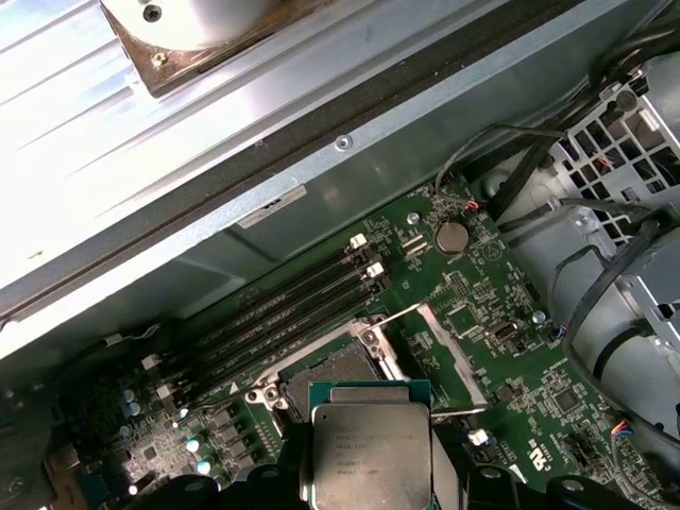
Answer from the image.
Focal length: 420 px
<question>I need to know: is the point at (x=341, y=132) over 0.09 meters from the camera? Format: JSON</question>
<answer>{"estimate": true}</answer>
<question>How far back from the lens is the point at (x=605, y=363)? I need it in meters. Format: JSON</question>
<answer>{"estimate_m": 0.262}</answer>
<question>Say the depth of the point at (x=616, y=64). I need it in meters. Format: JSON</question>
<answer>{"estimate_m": 0.221}</answer>
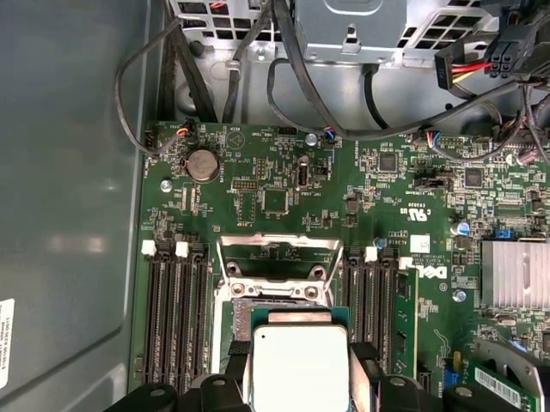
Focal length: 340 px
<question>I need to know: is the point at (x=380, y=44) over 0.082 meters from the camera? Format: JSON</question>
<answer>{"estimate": true}</answer>
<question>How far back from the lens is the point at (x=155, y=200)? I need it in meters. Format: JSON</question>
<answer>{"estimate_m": 0.224}</answer>
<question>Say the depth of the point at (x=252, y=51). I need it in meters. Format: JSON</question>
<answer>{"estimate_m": 0.243}</answer>
